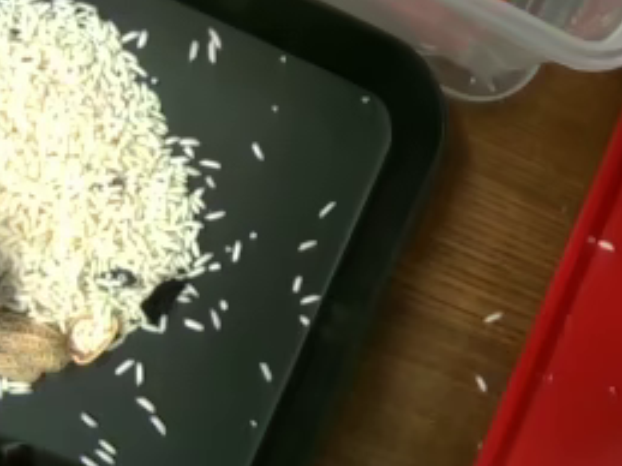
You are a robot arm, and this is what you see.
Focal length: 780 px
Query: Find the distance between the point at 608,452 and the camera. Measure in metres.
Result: 0.264 m.
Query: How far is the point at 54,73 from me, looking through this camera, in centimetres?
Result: 25.1 cm.
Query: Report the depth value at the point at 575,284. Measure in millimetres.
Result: 259 mm.
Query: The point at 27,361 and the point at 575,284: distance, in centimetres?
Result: 17.6 cm.
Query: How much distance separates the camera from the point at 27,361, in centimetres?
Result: 25.1 cm.
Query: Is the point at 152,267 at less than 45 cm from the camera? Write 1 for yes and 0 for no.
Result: 1
